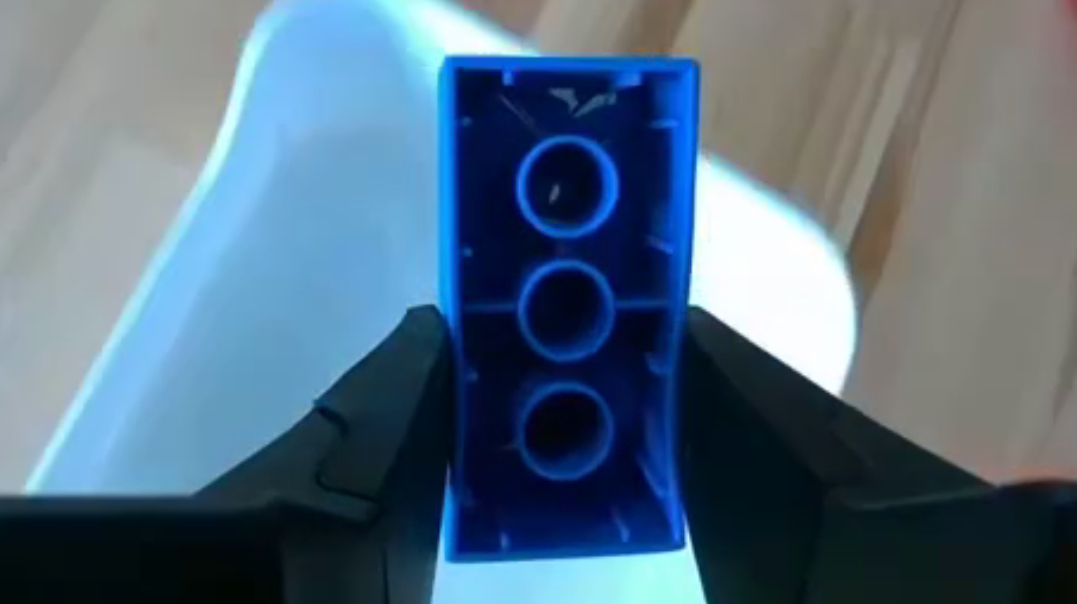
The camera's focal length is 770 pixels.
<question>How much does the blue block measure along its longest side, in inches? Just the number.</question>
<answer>2.5</answer>
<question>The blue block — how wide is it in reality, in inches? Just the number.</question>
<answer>1.2</answer>
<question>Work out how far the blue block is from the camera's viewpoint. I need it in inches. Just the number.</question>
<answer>4.0</answer>
